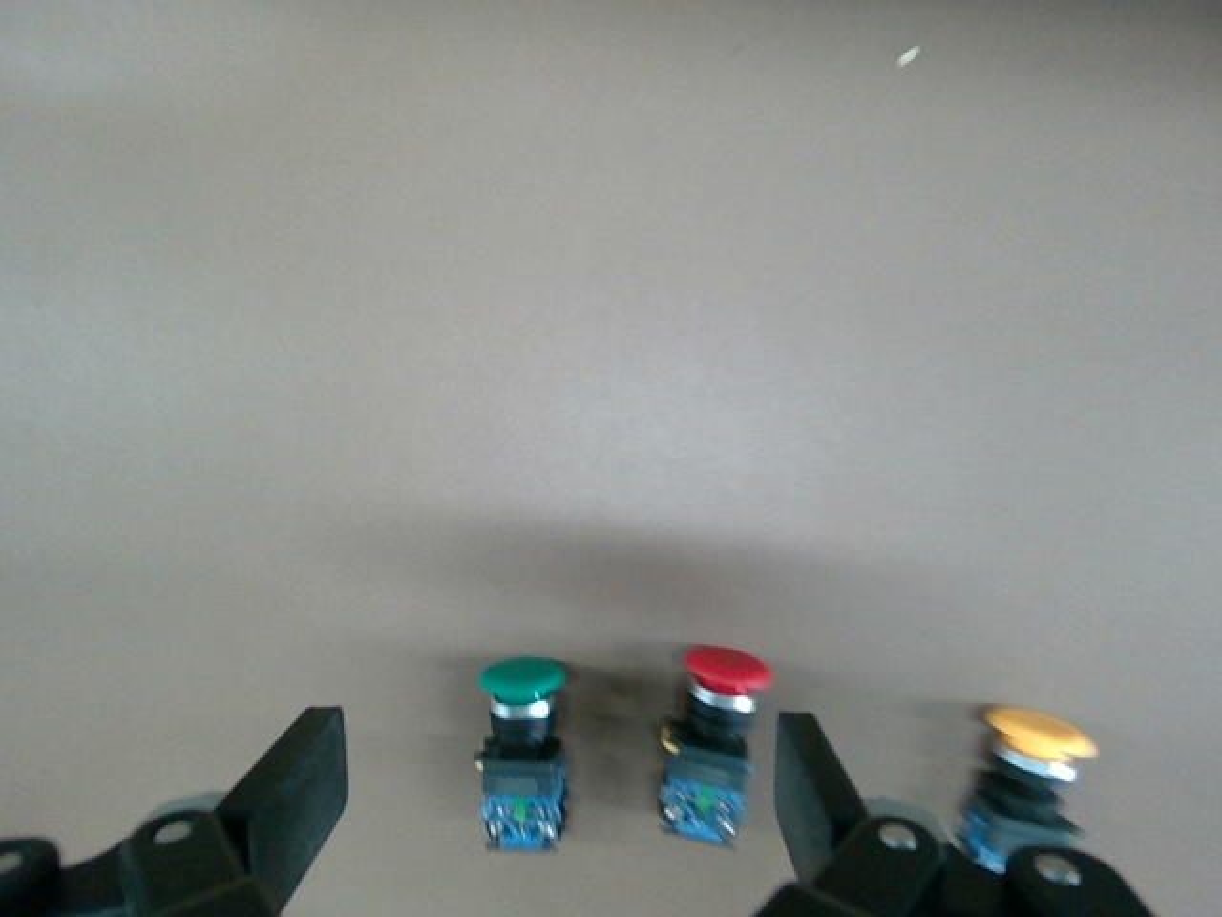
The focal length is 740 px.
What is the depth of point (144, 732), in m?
0.366
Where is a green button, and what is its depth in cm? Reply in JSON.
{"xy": [524, 746], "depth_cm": 32.8}
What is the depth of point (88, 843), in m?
0.367
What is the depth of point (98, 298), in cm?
37.2
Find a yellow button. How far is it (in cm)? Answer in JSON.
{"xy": [1030, 776], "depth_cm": 31.5}
